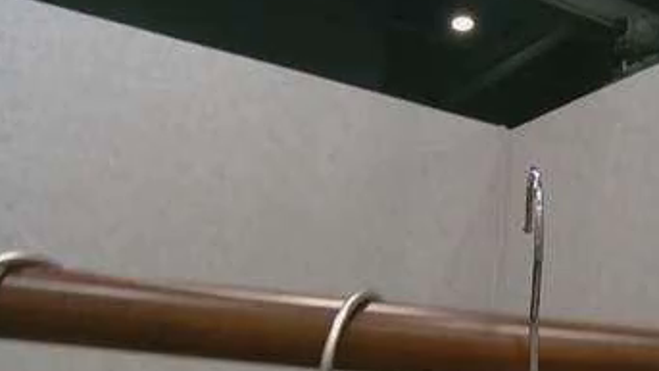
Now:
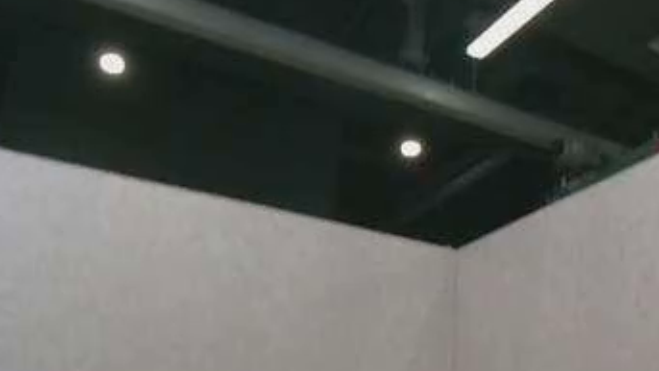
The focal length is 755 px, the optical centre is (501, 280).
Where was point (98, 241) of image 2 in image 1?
[129, 103]
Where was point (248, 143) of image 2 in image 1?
[293, 13]
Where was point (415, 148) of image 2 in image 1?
[468, 23]
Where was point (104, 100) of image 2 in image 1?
out of view
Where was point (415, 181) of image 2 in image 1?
[466, 59]
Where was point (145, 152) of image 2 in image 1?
[187, 20]
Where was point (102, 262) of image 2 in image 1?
[133, 126]
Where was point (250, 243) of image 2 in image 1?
[290, 112]
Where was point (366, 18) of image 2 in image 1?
out of view
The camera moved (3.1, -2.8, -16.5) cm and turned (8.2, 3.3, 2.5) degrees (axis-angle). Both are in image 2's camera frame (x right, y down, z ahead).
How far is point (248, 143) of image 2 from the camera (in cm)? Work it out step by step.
Match in image 1: (293, 13)
Lens distortion: small
Corrected for the turn = (293, 13) rotated by (-8.2, -3.3, -2.5) degrees = (245, 136)
Parallax in y = 136 - 143 = -7 px, too small to triangulate
Depth: about 576.3 cm
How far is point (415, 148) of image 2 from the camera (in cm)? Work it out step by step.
Match in image 1: (468, 23)
Lens distortion: small
Corrected for the turn = (468, 23) rotated by (-8.2, -3.3, -2.5) degrees = (418, 140)
Parallax in y = 140 - 148 = -8 px, too small to triangulate
Depth: about 561.3 cm
